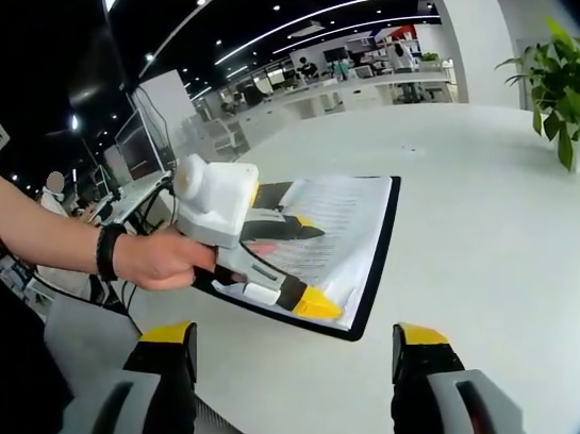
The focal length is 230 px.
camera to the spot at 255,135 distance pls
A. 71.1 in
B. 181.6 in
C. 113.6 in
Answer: C
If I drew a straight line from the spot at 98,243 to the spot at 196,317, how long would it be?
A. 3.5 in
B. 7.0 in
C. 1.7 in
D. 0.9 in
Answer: B
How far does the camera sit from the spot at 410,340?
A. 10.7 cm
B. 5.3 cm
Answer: A
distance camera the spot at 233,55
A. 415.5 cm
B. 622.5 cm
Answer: A
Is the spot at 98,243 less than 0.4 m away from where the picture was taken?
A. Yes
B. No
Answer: A
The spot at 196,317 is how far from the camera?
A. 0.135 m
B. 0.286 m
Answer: B
